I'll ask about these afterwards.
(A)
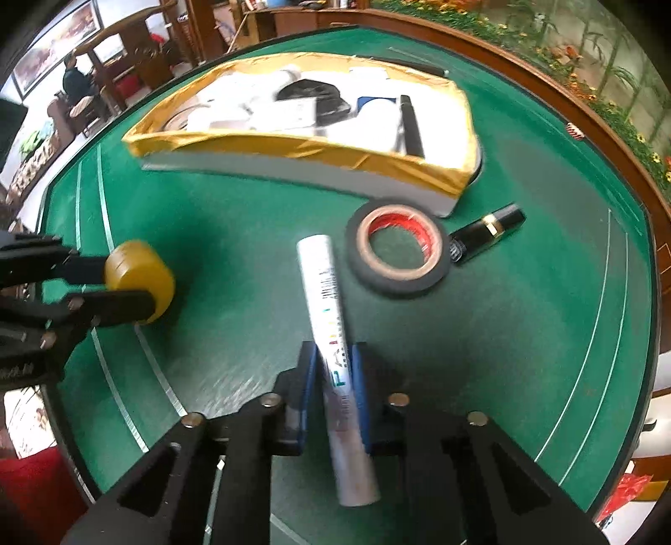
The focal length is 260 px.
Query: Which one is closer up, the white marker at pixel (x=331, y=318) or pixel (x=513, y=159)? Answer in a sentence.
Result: Between the white marker at pixel (x=331, y=318) and pixel (x=513, y=159), the one closer to the camera is the white marker at pixel (x=331, y=318).
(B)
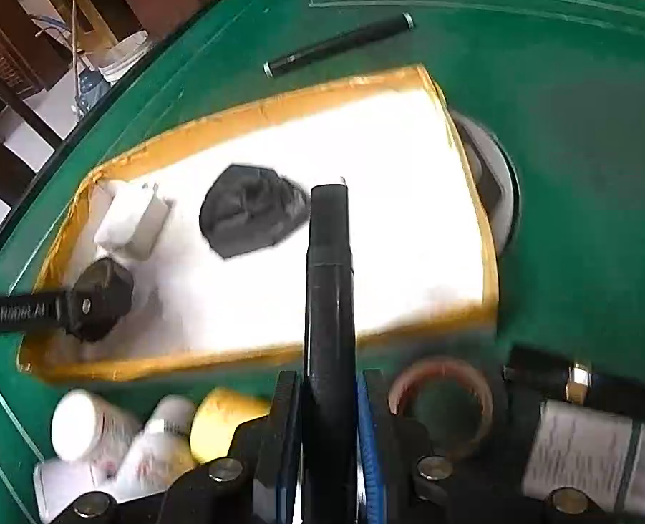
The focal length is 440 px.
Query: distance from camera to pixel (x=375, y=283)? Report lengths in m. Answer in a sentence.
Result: Pixel (x=375, y=283) has a depth from the camera of 0.231 m.
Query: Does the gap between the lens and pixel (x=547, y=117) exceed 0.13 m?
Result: yes
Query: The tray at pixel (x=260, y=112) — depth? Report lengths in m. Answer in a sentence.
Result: Measured from the camera, the tray at pixel (x=260, y=112) is 0.307 m away.
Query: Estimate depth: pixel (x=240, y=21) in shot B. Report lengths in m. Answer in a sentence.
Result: Pixel (x=240, y=21) in shot B sits 0.498 m from the camera.
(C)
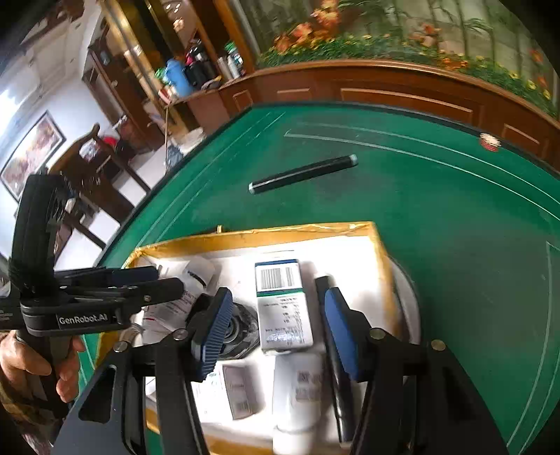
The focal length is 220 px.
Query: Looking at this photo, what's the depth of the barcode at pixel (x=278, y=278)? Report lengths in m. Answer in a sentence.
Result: Along the camera's viewing axis, the barcode at pixel (x=278, y=278) is 0.161 m out.
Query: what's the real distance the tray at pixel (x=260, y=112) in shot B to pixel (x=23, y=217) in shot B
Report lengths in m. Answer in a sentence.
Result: The tray at pixel (x=260, y=112) in shot B and pixel (x=23, y=217) in shot B sit about 0.336 m from each other.
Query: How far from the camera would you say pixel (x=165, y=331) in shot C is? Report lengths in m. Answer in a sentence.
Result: Measured from the camera, pixel (x=165, y=331) in shot C is 0.170 m away.
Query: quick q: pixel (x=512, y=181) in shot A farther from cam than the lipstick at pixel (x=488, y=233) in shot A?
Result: yes
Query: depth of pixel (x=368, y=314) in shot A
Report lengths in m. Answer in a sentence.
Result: Measured from the camera, pixel (x=368, y=314) in shot A is 0.135 m away.
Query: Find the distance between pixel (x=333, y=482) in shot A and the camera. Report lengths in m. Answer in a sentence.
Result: Pixel (x=333, y=482) in shot A is at a depth of 0.100 m.
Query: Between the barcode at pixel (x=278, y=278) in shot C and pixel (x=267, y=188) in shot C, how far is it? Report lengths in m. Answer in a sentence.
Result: The vector from pixel (x=267, y=188) in shot C to the barcode at pixel (x=278, y=278) in shot C has a length of 0.156 m.
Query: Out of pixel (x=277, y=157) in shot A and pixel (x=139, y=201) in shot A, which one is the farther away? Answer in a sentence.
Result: Measured from the camera, the farther of pixel (x=277, y=157) in shot A and pixel (x=139, y=201) in shot A is pixel (x=139, y=201) in shot A.
